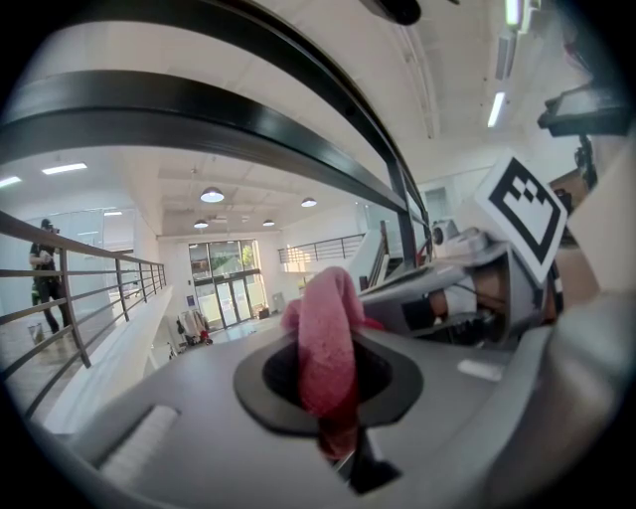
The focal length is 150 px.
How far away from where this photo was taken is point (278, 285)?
7816 mm

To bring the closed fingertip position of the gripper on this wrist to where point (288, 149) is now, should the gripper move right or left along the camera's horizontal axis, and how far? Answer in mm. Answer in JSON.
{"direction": "left", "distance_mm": 35}

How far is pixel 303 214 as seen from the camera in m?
6.85

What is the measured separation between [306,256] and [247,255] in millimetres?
3262

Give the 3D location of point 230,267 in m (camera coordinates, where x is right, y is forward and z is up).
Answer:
(-4.433, 6.673, -0.969)

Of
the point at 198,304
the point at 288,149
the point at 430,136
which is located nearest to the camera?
the point at 288,149

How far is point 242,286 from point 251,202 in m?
4.23

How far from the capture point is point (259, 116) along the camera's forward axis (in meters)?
0.10

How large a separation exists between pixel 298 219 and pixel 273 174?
2.83m

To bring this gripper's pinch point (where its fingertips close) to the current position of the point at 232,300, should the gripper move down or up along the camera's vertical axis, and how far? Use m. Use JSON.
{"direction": "down", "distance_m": 2.521}

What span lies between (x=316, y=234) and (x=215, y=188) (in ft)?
14.72

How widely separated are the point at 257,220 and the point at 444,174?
764.8 cm

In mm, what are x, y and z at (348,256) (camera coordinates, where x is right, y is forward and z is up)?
(1086, 5693, -336)

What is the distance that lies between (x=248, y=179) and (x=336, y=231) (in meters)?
3.75

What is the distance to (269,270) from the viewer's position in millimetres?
7620

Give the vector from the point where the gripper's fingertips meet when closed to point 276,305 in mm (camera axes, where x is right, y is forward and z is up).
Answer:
(-2356, 7499, -3057)

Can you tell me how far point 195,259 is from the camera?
5.41 meters

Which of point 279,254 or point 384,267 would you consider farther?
point 279,254

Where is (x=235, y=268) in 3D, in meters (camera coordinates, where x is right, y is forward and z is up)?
(-4.268, 6.864, -1.037)

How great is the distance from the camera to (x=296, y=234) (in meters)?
7.29

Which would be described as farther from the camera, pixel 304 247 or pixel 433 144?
pixel 304 247

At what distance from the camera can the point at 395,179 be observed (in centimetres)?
41.2

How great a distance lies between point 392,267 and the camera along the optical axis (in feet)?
13.60

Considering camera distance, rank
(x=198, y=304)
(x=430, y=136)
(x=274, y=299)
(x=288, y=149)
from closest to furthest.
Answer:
(x=288, y=149) < (x=430, y=136) < (x=198, y=304) < (x=274, y=299)

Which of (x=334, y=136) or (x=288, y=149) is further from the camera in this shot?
(x=334, y=136)

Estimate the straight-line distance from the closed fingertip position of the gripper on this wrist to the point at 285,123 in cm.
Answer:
17.1

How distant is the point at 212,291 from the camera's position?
228.56 inches
